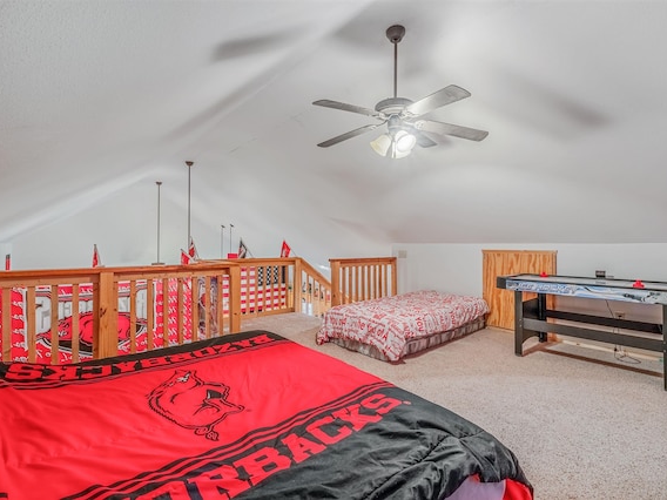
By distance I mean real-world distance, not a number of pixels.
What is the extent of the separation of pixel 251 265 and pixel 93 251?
4793mm

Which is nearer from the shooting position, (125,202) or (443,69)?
(443,69)

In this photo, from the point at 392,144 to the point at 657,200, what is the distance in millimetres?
2446

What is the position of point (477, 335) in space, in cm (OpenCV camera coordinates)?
(181, 106, 436)

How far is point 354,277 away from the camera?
17.5 ft

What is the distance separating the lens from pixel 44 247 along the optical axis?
7468 mm

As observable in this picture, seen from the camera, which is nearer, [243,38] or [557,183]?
[243,38]

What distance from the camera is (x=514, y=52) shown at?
2.21m

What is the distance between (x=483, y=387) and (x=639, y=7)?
2.60 metres

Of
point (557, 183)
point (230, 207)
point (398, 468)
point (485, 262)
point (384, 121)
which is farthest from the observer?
point (230, 207)

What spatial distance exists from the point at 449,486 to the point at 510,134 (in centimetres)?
276

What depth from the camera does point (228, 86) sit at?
2470 millimetres

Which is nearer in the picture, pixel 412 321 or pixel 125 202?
pixel 412 321

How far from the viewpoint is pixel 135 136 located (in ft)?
9.05

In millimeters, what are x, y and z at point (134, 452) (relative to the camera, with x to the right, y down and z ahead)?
(-612, 625, 1101)

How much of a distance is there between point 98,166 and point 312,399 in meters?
3.04

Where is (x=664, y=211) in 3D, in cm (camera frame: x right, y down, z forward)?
(290, -33, 301)

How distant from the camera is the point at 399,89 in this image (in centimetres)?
292

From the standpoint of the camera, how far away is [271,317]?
5357 mm

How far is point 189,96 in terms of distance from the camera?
2297 mm

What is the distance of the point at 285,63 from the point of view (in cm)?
251

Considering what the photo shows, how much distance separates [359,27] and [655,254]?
3.60 m

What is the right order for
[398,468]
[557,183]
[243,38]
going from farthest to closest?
[557,183] → [243,38] → [398,468]
